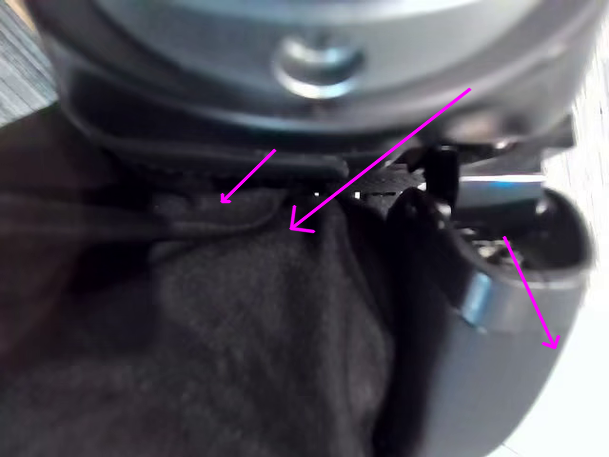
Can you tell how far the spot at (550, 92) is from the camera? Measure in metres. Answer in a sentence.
Its depth is about 0.047 m.

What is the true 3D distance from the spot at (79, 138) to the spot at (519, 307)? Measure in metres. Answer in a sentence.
I'd say 0.096 m.

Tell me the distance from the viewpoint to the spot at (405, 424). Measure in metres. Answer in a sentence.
It's 0.064 m away.

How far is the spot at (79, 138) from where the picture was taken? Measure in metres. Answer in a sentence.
Its depth is about 0.063 m.

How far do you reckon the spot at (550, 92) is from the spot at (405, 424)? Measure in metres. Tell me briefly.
0.071 m

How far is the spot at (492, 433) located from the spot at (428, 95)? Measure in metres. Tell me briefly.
Looks like 0.073 m.

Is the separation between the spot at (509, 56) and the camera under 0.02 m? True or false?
False.

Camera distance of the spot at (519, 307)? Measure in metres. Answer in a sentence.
Its depth is about 0.049 m.

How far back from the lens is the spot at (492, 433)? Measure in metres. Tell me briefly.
Somewhere near 0.064 m.

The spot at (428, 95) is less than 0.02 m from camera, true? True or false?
False.

